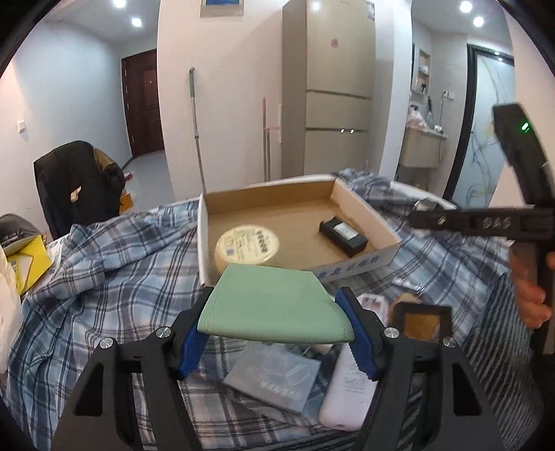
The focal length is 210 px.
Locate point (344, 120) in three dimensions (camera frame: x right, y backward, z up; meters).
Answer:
(0.445, -1.222, 0.755)

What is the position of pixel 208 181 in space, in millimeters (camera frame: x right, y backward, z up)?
(-569, -1670, 434)

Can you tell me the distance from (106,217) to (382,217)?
1.482m

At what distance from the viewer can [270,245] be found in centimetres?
21.9

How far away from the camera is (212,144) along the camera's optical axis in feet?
4.952

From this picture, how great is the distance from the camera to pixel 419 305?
0.551 feet

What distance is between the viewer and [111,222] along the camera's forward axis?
277 mm

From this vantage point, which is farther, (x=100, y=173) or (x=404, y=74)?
(x=404, y=74)

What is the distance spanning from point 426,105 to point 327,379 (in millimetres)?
3001

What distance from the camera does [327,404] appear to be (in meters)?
0.121

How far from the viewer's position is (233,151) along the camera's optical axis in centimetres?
159.2

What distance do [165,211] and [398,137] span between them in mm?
1890

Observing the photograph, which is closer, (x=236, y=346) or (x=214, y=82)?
(x=236, y=346)

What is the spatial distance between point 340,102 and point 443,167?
70.12 inches

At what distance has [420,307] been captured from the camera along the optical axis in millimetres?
166

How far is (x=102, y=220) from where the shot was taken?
103.0 centimetres

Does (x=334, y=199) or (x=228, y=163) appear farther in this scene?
(x=228, y=163)

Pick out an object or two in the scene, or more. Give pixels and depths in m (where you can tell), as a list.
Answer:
- dark door [144,102]: 2.850 m
- clear packet [274,378]
- tall beige refrigerator [338,86]: 1.065 m
- green flat case [274,305]: 0.103 m
